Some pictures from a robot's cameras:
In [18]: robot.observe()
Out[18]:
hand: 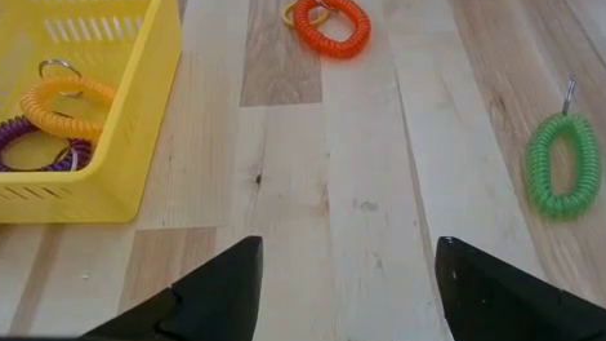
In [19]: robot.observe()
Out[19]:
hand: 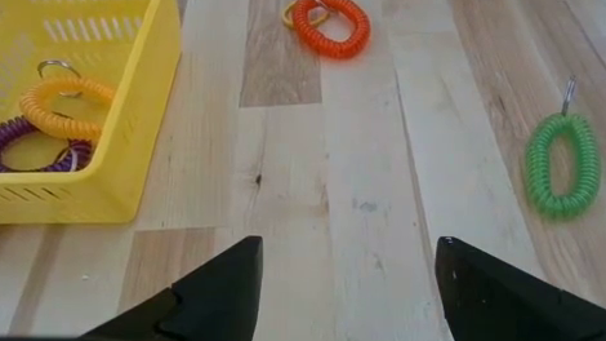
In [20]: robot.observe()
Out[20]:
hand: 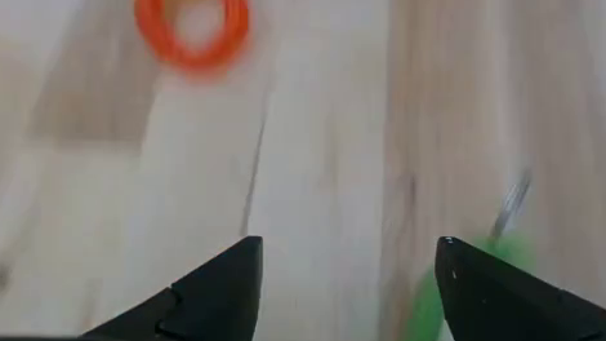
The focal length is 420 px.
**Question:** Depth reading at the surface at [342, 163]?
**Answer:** It's 0.145 m away.

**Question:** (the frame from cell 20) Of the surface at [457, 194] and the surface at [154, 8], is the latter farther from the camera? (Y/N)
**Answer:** Y

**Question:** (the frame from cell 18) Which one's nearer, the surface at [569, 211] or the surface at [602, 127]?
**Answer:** The surface at [569, 211], it seems.

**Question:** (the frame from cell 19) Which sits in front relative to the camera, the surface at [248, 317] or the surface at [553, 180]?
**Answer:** The surface at [248, 317] is nearer the lens.

